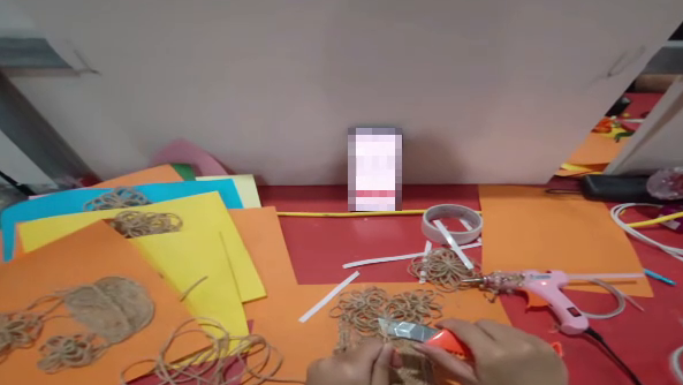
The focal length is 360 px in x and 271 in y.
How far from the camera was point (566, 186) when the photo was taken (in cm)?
64.8

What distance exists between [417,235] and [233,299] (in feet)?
0.951

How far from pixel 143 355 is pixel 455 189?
56.2cm

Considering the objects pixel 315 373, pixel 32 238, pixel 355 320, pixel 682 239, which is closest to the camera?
pixel 315 373

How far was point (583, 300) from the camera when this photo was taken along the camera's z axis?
1.301 ft

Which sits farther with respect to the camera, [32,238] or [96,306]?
[32,238]

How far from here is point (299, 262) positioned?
475 millimetres

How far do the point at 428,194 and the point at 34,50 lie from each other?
1.813 feet

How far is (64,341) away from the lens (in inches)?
14.20

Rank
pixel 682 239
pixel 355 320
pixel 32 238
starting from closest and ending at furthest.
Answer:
pixel 355 320 → pixel 32 238 → pixel 682 239

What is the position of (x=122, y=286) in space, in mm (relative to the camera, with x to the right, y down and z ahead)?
(-242, 137, 398)

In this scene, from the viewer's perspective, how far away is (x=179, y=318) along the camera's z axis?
38.0 centimetres

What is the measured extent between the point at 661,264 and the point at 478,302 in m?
0.284

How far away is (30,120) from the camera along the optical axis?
0.563 meters

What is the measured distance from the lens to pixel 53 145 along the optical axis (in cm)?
59.4

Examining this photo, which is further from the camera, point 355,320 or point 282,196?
point 282,196

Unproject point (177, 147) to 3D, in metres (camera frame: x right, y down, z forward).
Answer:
(-0.241, -0.081, 0.596)

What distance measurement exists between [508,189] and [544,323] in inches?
13.75

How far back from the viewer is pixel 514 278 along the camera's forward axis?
1.337 ft

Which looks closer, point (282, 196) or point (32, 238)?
point (32, 238)

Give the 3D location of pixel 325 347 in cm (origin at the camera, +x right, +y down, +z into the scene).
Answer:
(-1.8, 21.8, 35.4)

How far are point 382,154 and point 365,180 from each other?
5.7 centimetres

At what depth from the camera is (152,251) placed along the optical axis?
0.434 meters
